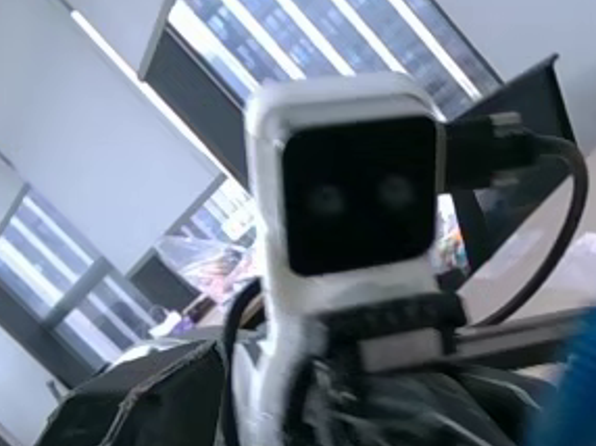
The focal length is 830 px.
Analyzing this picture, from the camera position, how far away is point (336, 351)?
20.8 centimetres

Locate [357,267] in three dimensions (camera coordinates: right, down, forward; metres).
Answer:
(0.016, 0.012, 0.219)

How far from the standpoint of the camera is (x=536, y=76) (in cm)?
100.4

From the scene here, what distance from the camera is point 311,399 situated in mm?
209

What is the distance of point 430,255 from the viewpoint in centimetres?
22.3

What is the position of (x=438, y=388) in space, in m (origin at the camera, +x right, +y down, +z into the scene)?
(0.033, 0.039, 0.190)

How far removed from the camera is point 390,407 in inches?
7.37

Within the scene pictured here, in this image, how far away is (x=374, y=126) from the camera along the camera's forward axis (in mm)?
203

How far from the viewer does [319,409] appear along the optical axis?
20.3 centimetres

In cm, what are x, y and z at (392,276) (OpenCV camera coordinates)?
(2.6, 1.4, 22.1)

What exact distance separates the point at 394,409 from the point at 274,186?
6.3 cm

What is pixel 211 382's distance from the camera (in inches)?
3.91

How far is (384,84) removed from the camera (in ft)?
0.68

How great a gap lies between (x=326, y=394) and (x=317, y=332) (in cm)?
1.7
